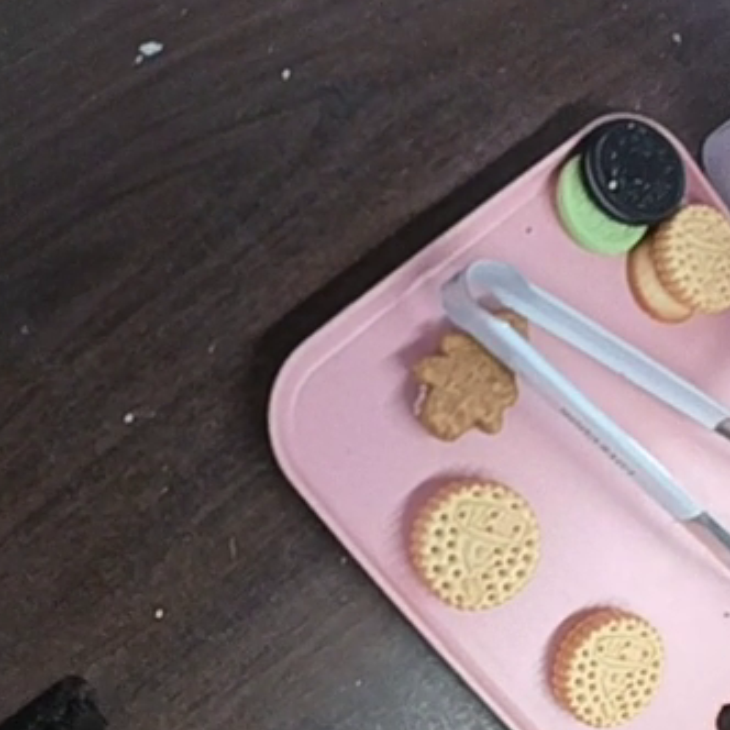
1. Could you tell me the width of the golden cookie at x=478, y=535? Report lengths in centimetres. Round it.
Something like 5 cm.
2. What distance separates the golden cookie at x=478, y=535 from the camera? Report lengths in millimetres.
258 mm, roughly.
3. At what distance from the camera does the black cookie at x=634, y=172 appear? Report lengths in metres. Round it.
It's roughly 0.29 m from the lens.
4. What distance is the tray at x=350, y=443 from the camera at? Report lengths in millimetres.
260 mm, roughly.
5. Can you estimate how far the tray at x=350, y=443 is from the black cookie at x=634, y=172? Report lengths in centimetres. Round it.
It comes to 16 cm.
